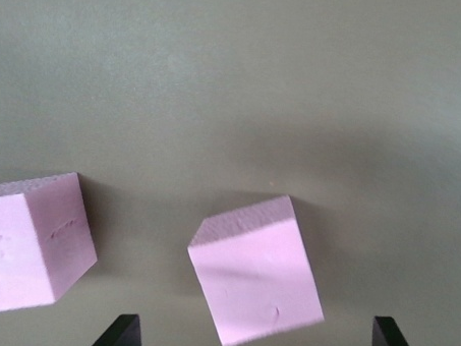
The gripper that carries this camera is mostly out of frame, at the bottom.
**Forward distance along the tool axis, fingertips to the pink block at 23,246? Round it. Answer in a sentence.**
Along the tool axis, the pink block at 23,246 sits beyond the tool tip by 4 centimeters.

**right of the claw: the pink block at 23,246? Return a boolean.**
False

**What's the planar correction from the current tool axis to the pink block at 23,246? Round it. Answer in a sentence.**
In the gripper's own frame, pointing the fingers straight at the pink block at 23,246 calls for a shift of 12 centimeters to the left and 3 centimeters up.

